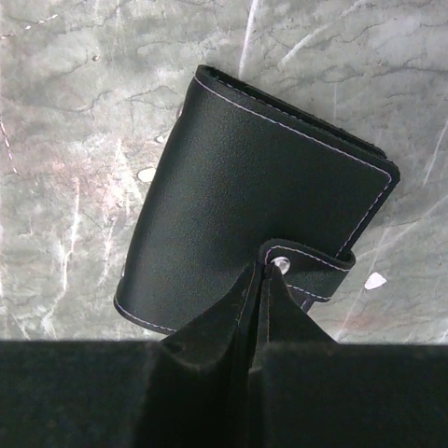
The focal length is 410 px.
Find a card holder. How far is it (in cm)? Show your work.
Location: (248, 195)
Opposite edges: (150, 184), (344, 277)
Apparent size = √((344 - 150)² + (277 - 184)²) = 215 px
True size ≈ 7.9 cm
Depth = focal length · true size / apparent size = 410 · 7.9 / 215 = 15.1 cm
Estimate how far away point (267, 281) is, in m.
0.123
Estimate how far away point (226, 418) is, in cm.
5.7
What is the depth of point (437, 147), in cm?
15.0
